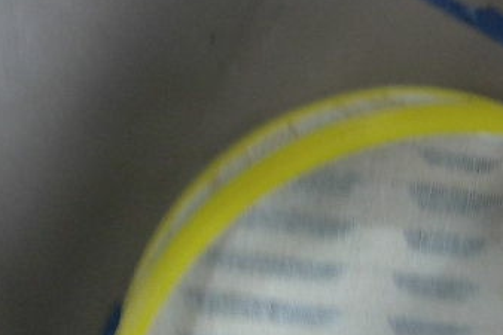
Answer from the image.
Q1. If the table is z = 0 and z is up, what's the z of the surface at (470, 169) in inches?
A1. 1.1 in

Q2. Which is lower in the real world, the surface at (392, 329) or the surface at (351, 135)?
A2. the surface at (392, 329)

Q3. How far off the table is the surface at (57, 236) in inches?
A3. 0.0 in

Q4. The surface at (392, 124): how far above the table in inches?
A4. 2.3 in

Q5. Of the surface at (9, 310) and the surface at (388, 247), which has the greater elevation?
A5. the surface at (388, 247)

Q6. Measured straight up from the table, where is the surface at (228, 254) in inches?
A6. 1.1 in

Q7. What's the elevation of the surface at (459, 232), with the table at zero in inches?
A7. 1.0 in

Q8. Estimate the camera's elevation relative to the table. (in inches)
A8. 10.1 in

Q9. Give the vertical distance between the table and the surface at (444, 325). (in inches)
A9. 1.1 in

